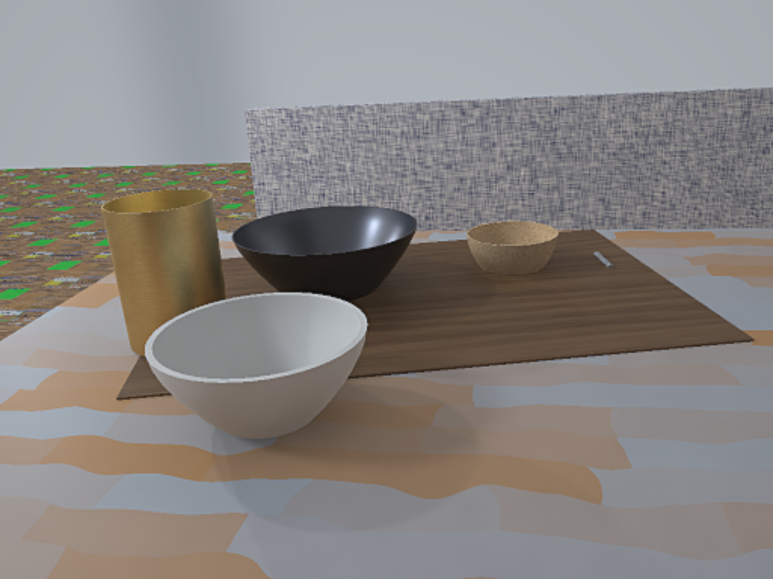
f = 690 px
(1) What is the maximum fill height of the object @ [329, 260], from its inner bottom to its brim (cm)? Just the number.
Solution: 5
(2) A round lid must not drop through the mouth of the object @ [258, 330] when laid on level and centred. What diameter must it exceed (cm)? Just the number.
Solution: 12
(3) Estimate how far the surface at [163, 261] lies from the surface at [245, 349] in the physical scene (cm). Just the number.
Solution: 9
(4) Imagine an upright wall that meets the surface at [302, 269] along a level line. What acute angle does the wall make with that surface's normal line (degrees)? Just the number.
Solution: 61
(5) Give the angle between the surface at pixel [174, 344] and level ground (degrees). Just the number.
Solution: 68
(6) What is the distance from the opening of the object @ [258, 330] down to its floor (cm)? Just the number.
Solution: 5
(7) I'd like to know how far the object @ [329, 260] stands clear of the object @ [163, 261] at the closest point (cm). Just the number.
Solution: 3
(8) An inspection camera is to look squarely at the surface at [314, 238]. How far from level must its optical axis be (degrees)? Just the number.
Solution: 35
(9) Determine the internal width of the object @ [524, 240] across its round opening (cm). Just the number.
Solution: 8
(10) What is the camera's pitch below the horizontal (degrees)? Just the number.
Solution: 20
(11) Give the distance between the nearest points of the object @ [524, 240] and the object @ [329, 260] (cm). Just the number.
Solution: 6
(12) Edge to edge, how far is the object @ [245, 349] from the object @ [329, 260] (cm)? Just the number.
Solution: 8
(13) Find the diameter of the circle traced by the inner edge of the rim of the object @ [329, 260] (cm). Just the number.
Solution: 16
